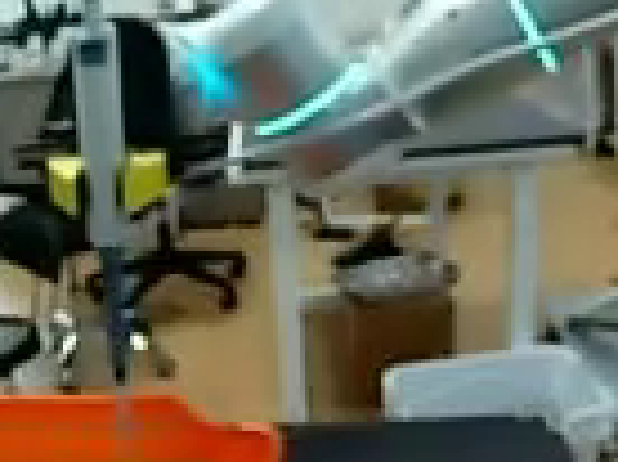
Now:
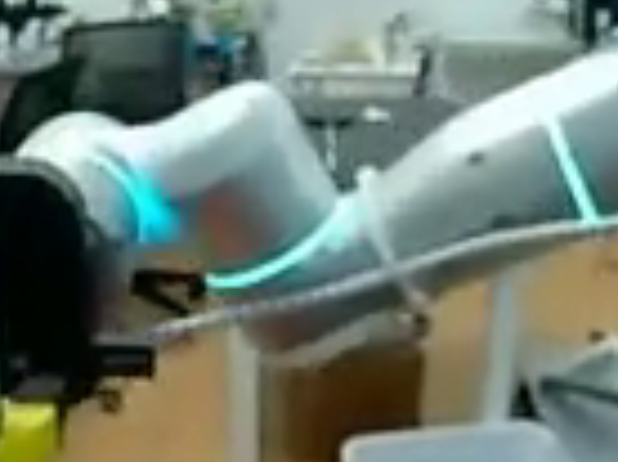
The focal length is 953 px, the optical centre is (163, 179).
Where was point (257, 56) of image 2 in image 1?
hidden
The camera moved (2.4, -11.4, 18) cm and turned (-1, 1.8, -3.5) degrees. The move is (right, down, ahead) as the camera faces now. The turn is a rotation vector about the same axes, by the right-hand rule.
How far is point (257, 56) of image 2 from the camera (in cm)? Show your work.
Match in image 1: hidden, so can't triangulate
Depth by eye ≈ 504.2 cm
